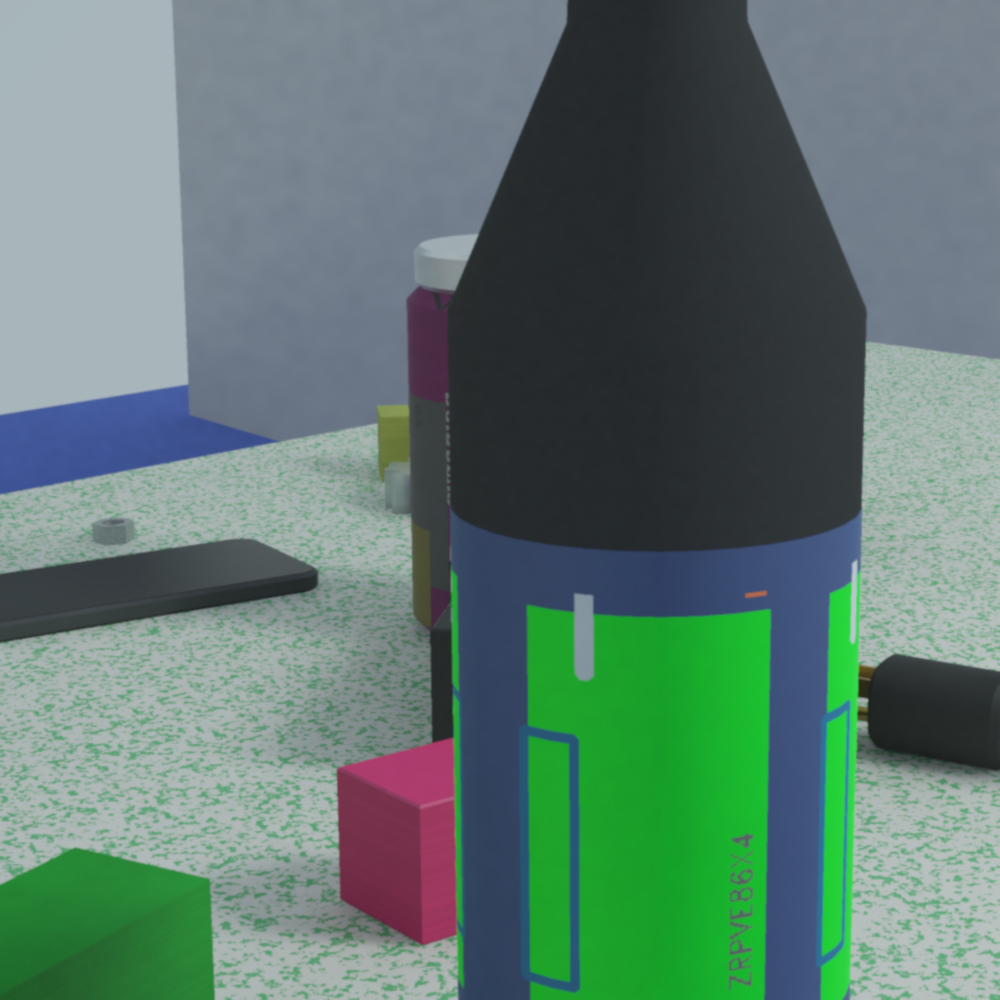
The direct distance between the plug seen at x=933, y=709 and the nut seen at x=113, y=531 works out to 427 mm.
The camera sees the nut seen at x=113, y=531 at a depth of 1011 mm.
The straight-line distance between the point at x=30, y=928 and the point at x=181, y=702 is 299 mm.
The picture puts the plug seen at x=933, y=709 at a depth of 717 mm.
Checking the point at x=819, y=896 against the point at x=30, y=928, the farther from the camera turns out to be the point at x=30, y=928.
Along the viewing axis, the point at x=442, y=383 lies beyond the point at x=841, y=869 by 408 mm.
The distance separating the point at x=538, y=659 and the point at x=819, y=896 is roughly 69 mm.
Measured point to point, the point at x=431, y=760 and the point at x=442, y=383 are 240 mm apart.
